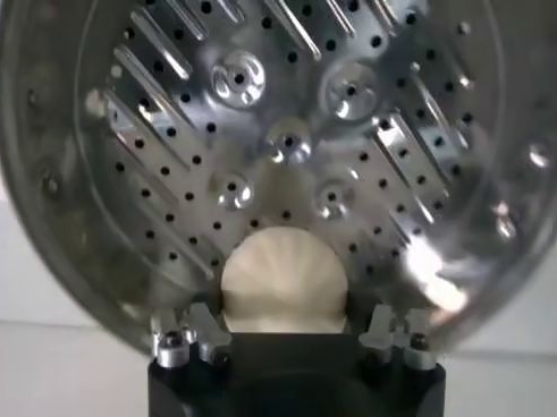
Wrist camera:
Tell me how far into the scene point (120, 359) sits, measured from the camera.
498 mm
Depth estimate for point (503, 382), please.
531 mm
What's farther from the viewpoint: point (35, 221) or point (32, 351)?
point (32, 351)
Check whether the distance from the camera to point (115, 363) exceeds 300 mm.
yep
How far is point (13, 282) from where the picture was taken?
454 mm
